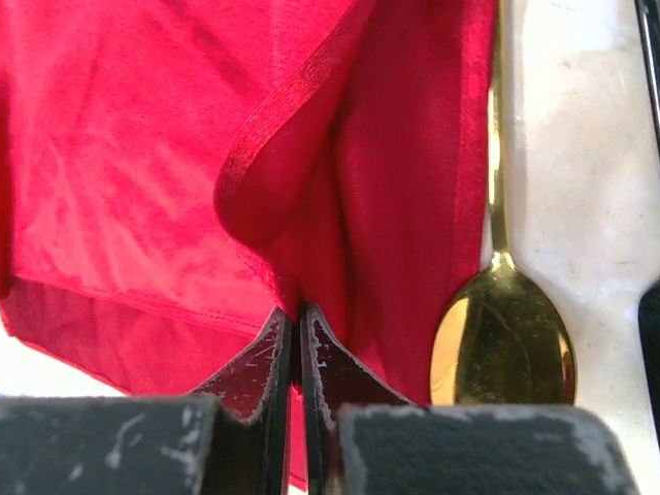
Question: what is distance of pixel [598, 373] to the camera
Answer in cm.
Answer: 12.3 centimetres

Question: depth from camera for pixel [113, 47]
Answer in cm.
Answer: 19.0 centimetres

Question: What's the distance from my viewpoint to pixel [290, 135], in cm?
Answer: 13.7 centimetres

